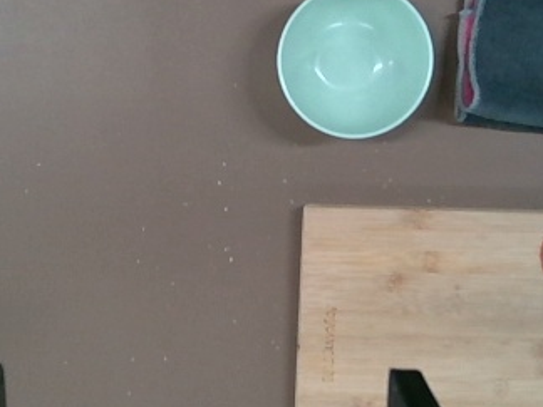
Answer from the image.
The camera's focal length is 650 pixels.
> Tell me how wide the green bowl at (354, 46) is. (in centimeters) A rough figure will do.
It measures about 12 cm.
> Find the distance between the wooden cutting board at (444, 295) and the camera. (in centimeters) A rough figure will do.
Close to 56 cm.
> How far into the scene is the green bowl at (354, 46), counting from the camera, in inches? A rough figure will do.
About 21 in.
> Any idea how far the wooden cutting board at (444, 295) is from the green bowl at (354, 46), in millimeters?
Close to 227 mm.
